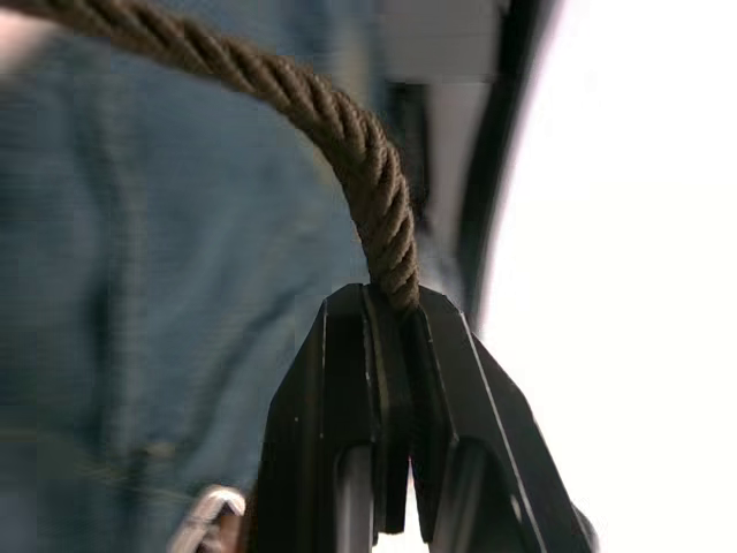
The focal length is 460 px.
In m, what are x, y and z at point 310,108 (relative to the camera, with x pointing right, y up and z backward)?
(-0.009, 0.026, -0.072)

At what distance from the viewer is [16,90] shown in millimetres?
126

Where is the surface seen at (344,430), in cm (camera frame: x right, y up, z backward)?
(-0.3, -2.0, -5.9)

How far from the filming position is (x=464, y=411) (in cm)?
6.1

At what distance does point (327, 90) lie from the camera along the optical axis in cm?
7.2

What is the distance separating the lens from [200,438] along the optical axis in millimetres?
202

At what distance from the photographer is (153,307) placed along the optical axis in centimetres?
17.3

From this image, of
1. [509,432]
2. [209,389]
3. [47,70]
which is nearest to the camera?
[509,432]

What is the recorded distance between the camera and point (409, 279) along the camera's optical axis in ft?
0.270

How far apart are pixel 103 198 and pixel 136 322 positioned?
46 mm

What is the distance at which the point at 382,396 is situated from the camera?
2.54 inches

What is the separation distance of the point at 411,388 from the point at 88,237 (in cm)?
12.9

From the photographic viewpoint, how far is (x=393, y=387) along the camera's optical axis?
2.59 inches

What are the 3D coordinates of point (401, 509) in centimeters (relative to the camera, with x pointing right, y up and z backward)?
(0.5, -3.5, -6.6)

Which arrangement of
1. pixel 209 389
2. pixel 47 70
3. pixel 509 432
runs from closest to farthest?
1. pixel 509 432
2. pixel 47 70
3. pixel 209 389

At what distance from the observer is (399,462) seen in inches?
2.54

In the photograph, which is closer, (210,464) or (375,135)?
(375,135)

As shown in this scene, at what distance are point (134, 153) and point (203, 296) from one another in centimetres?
6.6

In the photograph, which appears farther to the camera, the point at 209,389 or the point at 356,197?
the point at 209,389

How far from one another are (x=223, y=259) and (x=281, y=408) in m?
0.157

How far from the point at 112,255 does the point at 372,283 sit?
4.43 inches

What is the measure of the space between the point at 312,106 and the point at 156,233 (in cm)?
12.2

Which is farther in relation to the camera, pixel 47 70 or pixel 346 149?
pixel 47 70
